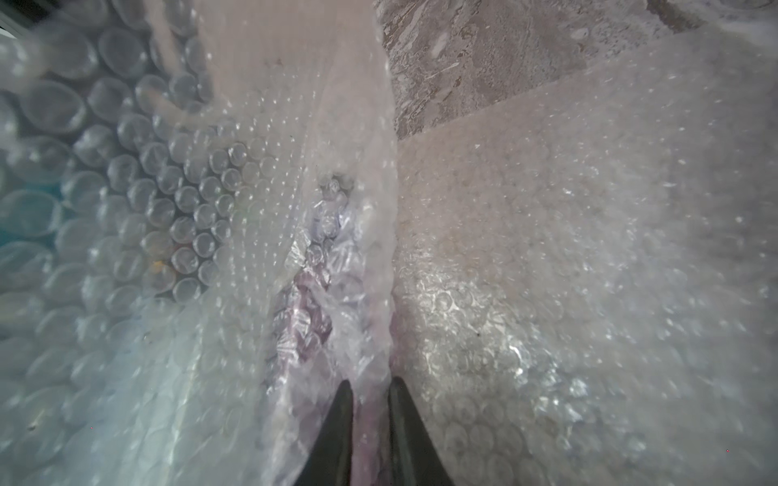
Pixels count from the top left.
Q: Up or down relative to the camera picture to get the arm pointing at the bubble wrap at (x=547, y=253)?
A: Up.
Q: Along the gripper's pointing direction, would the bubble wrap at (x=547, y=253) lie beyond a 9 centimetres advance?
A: No.
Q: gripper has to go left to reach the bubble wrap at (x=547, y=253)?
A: No.
